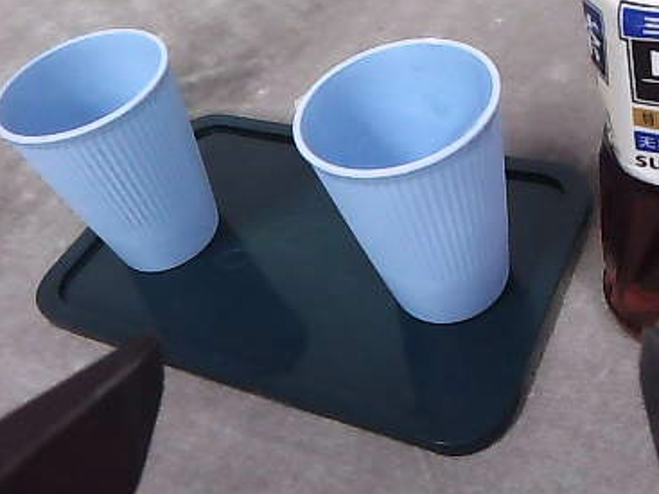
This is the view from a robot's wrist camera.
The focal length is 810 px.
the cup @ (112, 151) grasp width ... 74 mm
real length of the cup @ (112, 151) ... 122 mm
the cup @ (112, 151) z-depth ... 362 mm
